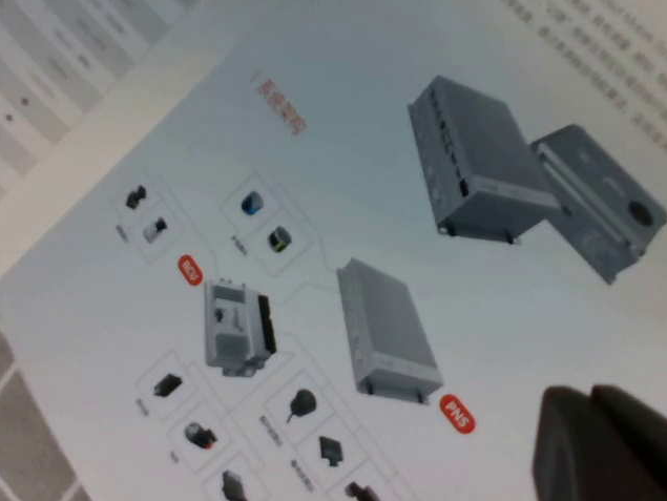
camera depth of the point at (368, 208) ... 19.2 centimetres
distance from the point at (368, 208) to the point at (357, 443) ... 6.9 centimetres
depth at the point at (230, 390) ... 19.7 centimetres
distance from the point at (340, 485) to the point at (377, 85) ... 11.9 centimetres
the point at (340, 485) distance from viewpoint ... 18.0 centimetres
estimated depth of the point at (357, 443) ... 18.0 centimetres
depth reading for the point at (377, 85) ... 19.8 centimetres
